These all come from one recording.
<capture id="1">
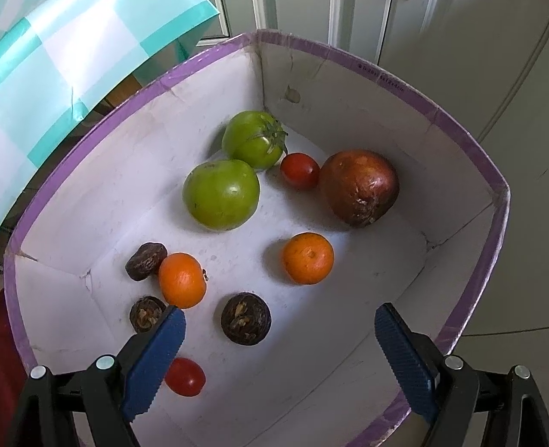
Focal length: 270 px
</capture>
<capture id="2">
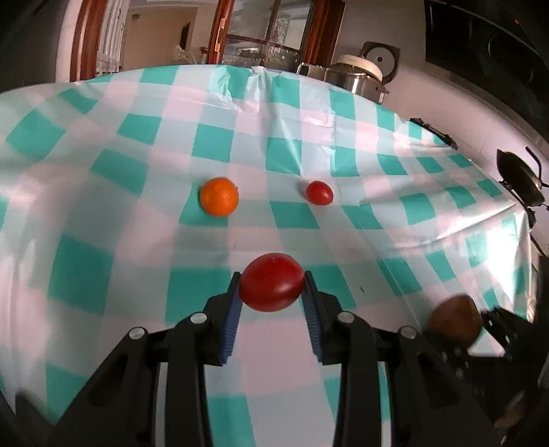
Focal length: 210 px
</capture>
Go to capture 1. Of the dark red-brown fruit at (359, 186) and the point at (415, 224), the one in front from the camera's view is the dark red-brown fruit at (359, 186).
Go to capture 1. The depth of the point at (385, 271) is 21.4cm.
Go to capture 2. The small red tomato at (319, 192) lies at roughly 28.9cm from the camera.
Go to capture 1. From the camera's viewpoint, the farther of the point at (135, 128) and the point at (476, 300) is the point at (135, 128).
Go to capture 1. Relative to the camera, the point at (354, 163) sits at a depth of 18.8cm.
